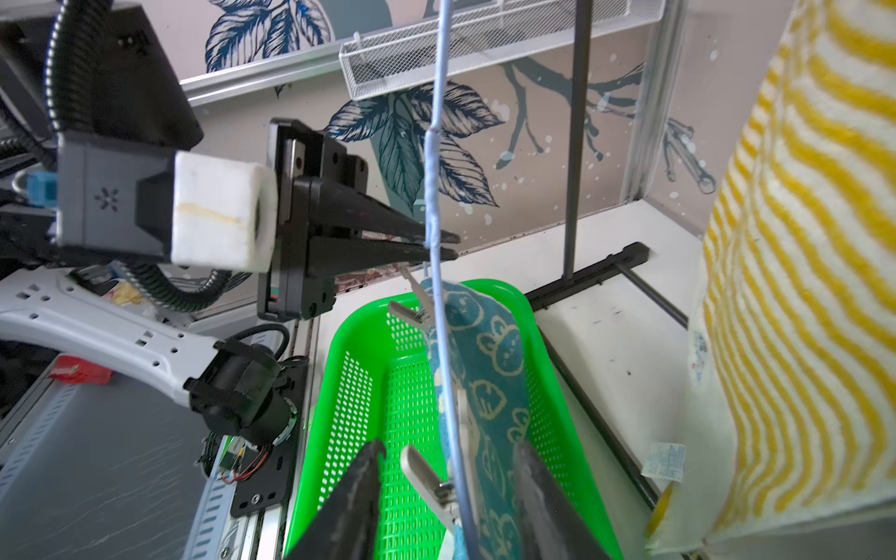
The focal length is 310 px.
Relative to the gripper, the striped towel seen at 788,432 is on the right.
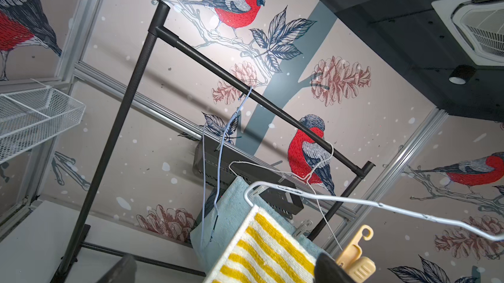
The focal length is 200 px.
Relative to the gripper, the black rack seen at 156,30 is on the left.
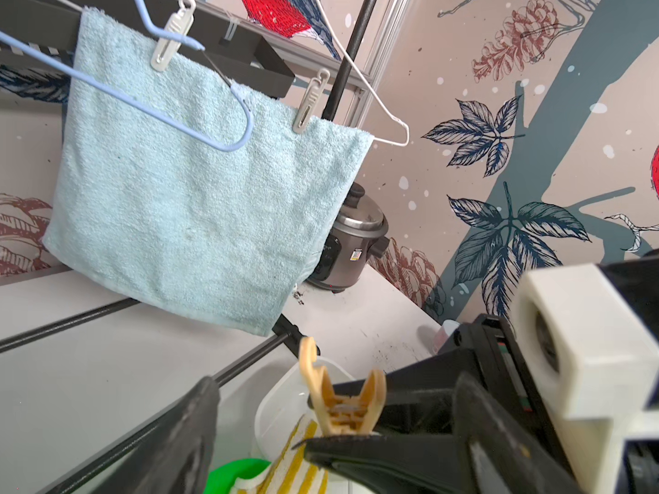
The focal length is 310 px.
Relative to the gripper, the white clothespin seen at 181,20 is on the left.
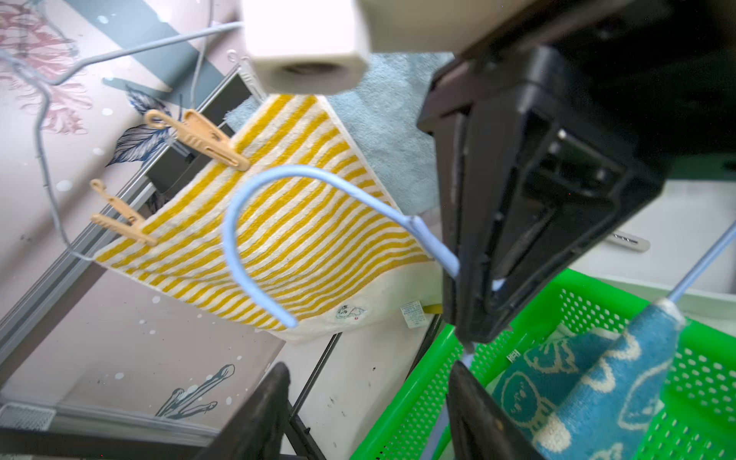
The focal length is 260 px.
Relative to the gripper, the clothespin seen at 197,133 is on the left.
